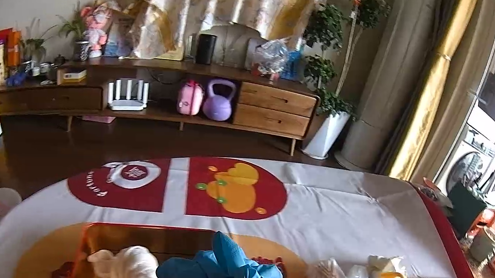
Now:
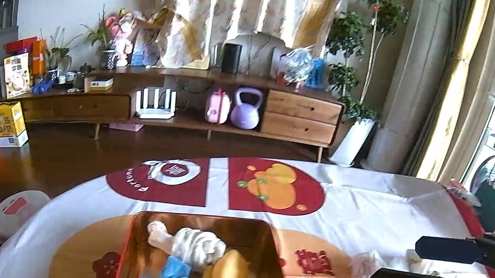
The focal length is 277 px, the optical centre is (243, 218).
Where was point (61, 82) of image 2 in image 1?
[35, 74]
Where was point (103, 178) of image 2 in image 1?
[65, 182]
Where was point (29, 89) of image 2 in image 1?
[4, 81]
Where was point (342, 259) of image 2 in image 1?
[299, 266]
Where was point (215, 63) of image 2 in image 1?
[189, 54]
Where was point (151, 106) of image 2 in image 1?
[123, 97]
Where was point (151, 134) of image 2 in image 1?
[123, 126]
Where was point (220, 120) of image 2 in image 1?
[192, 112]
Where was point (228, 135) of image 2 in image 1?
[200, 127]
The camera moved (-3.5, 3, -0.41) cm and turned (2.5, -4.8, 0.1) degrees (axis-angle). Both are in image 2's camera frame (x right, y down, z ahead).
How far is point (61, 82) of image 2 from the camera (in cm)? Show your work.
Same point in image 1: (35, 74)
Lens distortion: too large to triangulate
Depth ≈ 146.6 cm
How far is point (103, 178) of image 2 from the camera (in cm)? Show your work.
Same point in image 1: (65, 182)
Lens distortion: too large to triangulate
Depth ≈ 48.9 cm
